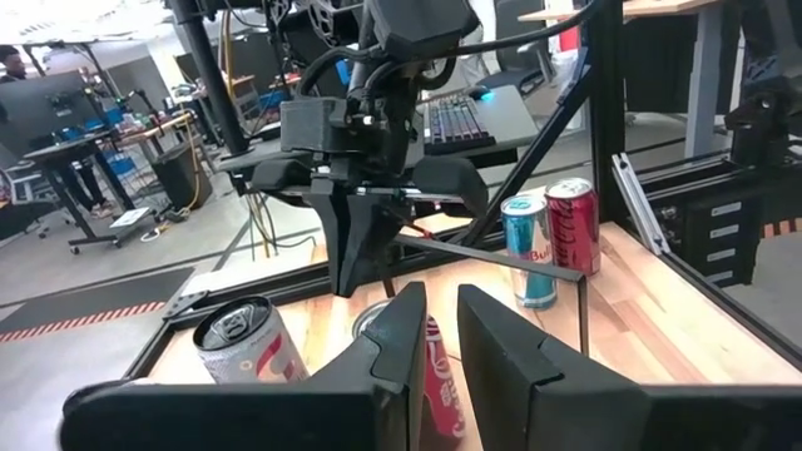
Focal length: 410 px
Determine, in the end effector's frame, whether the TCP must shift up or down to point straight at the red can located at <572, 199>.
down

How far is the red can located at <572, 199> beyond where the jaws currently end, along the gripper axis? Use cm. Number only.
36.0

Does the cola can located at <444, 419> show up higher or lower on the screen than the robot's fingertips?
lower

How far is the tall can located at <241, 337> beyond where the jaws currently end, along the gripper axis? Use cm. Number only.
12.1

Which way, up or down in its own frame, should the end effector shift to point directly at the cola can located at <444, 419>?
down

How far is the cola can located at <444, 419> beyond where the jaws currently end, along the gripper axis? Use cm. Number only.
13.6

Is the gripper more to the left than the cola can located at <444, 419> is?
yes

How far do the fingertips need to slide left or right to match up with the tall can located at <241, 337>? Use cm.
left by 11.4

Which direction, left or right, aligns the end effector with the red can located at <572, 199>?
right

